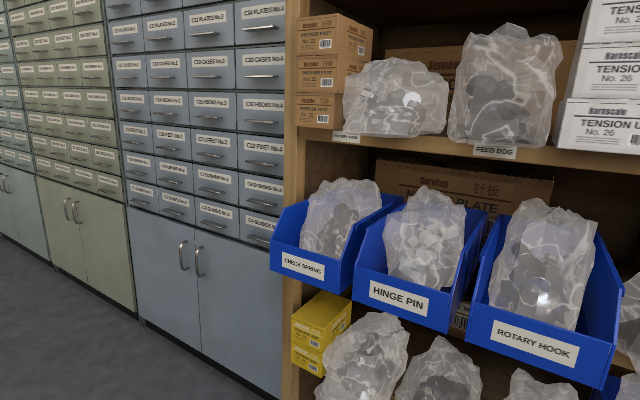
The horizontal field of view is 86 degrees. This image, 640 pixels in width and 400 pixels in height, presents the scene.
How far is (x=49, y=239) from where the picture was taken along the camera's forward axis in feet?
6.002

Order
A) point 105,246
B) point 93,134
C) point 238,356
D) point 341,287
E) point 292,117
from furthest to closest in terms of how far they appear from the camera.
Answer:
point 105,246 > point 93,134 > point 238,356 > point 292,117 > point 341,287

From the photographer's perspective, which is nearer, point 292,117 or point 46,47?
point 292,117

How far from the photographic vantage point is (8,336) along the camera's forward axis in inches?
55.20

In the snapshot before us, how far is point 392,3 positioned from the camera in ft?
2.428

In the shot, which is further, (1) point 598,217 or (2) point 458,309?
(1) point 598,217

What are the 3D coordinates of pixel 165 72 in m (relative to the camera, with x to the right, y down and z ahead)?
(-0.476, -0.393, 1.056)

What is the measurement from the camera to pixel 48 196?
171.7 cm

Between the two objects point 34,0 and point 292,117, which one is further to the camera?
point 34,0

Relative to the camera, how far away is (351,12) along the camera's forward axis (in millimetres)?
825

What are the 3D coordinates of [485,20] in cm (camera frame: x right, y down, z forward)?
(40.8, -44.3, 84.6)

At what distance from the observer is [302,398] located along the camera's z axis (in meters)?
0.995

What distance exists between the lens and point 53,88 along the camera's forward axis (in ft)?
4.829

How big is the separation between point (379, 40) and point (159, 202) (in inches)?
35.79

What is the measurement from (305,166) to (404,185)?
0.299 metres

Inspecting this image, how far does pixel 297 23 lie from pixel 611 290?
0.640 meters

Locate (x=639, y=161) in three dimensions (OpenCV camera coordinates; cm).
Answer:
(41.4, -5.0, 44.4)

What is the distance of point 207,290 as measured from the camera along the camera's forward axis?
45.58 inches

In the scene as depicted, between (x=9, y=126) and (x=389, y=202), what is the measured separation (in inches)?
83.22

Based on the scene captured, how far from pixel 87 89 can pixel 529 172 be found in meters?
1.535

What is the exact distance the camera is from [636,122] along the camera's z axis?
0.416 meters

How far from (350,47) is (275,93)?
0.355 m

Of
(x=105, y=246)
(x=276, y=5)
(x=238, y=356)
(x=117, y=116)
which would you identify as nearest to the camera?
(x=276, y=5)
